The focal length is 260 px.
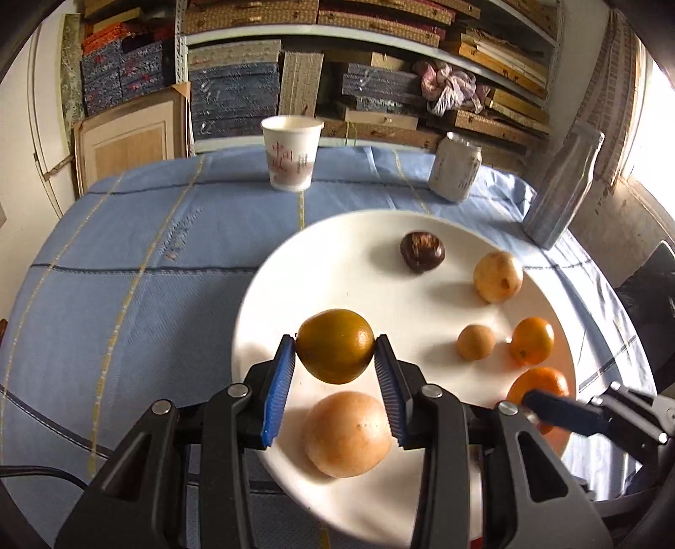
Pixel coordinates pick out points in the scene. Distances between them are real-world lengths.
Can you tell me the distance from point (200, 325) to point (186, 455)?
0.397 ft

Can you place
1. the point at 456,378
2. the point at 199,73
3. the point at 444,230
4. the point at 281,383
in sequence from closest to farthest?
the point at 281,383 → the point at 456,378 → the point at 444,230 → the point at 199,73

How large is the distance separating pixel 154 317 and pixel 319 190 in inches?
9.33

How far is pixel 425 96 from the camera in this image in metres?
0.90

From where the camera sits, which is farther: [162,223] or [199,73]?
[199,73]

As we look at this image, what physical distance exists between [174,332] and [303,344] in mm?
115

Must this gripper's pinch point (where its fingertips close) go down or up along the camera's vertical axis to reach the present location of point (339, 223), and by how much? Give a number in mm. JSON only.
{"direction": "up", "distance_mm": 80}

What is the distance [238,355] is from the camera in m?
0.12

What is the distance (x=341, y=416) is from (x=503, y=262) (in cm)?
17.2

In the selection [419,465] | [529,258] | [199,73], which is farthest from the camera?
[199,73]

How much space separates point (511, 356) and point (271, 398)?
19.0 centimetres

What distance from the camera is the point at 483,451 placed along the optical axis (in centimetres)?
6.0

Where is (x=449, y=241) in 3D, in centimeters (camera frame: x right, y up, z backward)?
(11.1, 3.5, -22.9)

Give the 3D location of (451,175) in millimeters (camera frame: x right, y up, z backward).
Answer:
(159, 139, -307)

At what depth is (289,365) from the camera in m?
0.10

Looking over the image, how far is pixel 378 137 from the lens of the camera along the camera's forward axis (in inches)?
41.45

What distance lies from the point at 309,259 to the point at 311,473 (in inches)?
5.50

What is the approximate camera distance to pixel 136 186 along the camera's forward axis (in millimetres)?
291

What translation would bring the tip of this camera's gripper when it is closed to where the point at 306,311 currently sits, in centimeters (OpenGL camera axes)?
(-1.9, 1.2, -4.4)

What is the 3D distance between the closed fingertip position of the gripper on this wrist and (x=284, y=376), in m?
0.04

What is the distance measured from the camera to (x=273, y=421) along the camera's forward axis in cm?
7.3

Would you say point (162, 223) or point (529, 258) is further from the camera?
point (529, 258)

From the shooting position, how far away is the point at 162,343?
15.4 centimetres

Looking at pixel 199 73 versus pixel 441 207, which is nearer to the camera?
pixel 441 207

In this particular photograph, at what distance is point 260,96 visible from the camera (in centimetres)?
86.8

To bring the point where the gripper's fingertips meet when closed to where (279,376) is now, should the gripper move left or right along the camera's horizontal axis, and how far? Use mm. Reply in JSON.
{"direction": "left", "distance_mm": 20}

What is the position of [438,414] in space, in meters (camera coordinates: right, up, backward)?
(0.031, -0.040, -0.066)
